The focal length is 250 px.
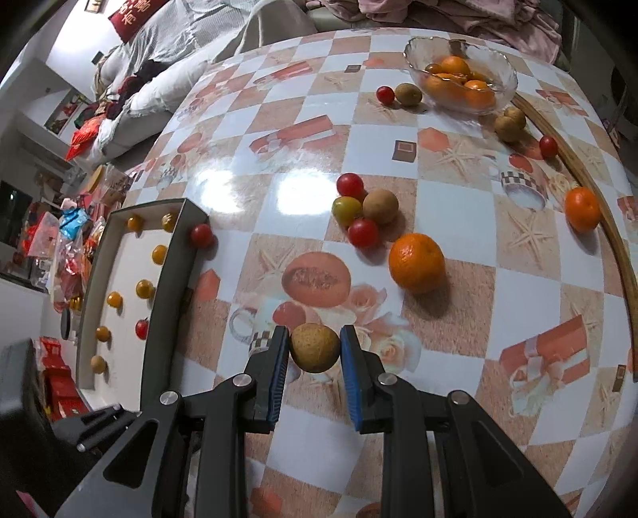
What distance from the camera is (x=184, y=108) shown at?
1.202 feet

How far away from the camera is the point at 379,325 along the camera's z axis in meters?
0.158

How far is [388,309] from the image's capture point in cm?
15.9

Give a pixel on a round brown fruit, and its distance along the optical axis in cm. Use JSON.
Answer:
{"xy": [314, 348], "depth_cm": 10.6}

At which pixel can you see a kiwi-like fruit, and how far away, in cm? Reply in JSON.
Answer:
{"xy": [408, 94], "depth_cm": 18.1}

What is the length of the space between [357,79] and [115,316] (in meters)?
0.440

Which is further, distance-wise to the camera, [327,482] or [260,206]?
[260,206]

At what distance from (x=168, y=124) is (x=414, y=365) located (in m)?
0.559

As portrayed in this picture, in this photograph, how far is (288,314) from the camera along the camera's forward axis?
0.593 ft

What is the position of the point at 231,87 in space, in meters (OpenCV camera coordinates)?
(-0.145, -0.326, 0.325)

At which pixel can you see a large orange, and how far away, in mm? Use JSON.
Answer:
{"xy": [416, 262], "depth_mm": 131}

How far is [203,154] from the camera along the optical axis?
0.278m

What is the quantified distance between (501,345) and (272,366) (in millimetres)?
149

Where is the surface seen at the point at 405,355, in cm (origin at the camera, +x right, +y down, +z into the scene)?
(6.1, 5.5, 14.7)

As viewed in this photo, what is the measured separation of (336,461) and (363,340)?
0.310ft

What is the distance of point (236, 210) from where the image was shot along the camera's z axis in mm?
226

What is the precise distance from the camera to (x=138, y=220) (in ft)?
0.894

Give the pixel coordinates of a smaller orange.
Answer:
(582, 209)

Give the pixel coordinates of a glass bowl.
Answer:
[506, 85]

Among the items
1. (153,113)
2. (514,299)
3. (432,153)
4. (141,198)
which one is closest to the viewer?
(514,299)

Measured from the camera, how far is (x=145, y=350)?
0.172 meters

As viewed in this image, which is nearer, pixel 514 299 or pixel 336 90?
pixel 514 299
